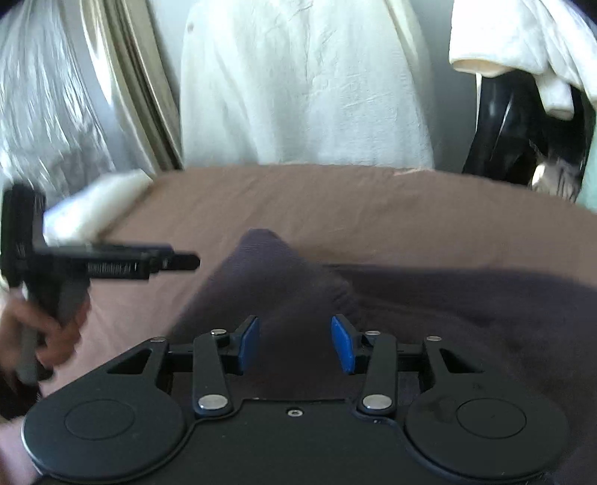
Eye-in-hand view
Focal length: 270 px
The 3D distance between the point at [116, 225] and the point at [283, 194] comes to 44.7 cm.
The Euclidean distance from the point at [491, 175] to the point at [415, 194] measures 43.6 cm.
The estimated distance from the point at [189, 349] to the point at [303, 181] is 48.0 cm.
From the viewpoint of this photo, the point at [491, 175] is 62.2 cm away.
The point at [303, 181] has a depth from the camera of 53.0 cm.
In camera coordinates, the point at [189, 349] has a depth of 8.6 cm.
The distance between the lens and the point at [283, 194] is 50.3 cm.
